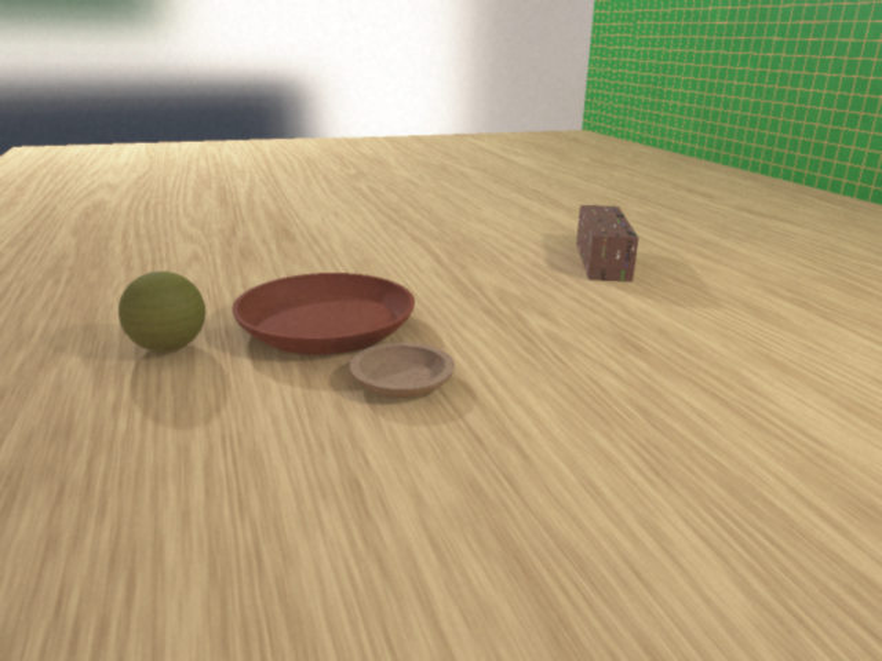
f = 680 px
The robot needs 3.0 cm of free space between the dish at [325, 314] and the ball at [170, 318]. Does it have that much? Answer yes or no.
No
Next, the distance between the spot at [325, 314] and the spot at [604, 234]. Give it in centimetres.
20.1
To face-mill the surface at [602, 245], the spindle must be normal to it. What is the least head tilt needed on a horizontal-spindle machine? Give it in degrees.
0
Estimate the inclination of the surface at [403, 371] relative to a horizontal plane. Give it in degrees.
0
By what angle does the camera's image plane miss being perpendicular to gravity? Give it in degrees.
66
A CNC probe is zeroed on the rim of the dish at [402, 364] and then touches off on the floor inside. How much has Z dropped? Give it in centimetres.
0.7
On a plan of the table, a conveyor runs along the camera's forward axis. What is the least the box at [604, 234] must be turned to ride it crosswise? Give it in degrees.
85
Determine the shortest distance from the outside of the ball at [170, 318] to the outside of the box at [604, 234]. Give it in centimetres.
25.9
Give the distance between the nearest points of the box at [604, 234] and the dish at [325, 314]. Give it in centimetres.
14.2
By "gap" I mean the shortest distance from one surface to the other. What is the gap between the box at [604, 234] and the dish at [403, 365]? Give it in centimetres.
17.3
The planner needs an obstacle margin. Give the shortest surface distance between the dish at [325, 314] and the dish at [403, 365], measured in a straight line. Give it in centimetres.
0.6
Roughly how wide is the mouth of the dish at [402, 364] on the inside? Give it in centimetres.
4.2
